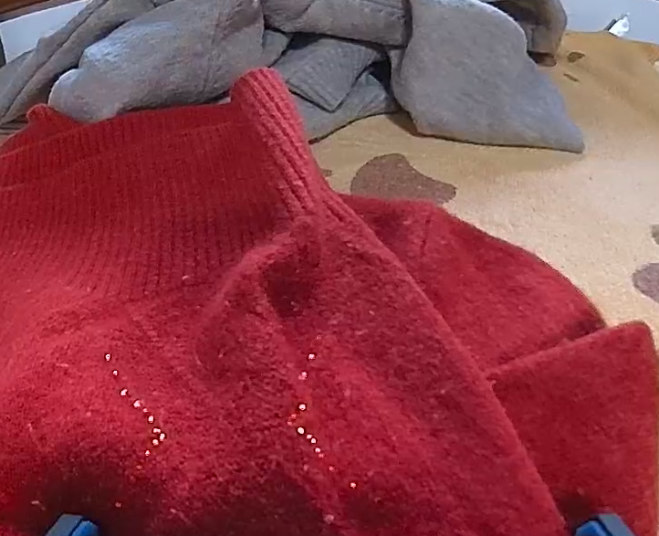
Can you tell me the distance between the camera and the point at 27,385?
4.48 inches

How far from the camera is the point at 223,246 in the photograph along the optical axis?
0.520ft

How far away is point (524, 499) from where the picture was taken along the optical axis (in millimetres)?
99

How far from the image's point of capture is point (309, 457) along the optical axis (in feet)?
0.34

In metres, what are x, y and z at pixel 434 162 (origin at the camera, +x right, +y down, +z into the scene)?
(0.044, -0.046, 0.233)

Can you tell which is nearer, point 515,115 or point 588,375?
point 588,375

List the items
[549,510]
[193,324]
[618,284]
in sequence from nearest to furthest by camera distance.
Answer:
[549,510] → [193,324] → [618,284]

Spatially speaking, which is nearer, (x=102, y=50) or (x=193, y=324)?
(x=193, y=324)

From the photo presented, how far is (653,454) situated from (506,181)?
0.459ft

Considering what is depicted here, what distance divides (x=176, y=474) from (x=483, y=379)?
66mm

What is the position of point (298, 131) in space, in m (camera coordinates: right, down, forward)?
(-0.010, -0.044, 0.176)

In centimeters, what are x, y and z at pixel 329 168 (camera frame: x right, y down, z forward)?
(0.0, -4.2, 23.2)

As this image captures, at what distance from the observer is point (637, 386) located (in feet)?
0.37

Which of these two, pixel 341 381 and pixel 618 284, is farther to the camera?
pixel 618 284

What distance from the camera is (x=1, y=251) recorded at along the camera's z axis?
0.18 m

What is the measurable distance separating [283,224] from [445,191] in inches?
3.45

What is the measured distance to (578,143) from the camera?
24.0cm

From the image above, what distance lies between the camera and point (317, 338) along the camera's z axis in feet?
0.42

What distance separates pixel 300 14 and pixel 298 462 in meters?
0.19

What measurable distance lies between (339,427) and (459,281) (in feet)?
0.21

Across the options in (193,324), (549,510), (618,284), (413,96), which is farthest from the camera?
(413,96)

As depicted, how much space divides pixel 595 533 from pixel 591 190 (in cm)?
16.6

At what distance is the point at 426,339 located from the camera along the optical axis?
0.12 meters
